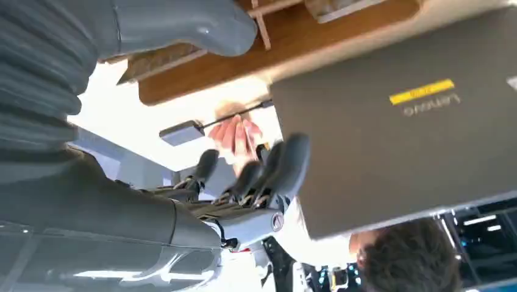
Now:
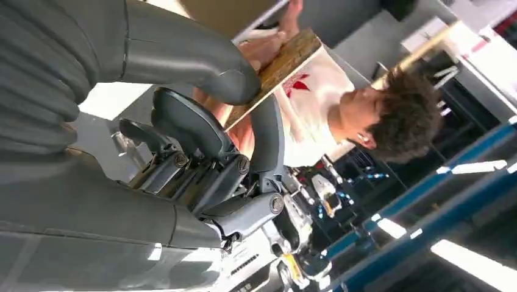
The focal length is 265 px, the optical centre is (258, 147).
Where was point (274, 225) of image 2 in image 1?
[274, 289]
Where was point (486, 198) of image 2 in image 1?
out of view
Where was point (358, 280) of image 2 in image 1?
out of view
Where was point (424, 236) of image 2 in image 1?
out of view
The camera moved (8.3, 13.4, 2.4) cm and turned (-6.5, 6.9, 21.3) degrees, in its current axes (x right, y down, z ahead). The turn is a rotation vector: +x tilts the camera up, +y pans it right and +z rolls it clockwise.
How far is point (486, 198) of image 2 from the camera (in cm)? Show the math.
In image 1: out of view, so can't triangulate
Depth ≈ 324.0 cm
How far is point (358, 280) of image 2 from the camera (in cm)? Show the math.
In image 1: out of view, so can't triangulate
Depth ≈ 358.8 cm
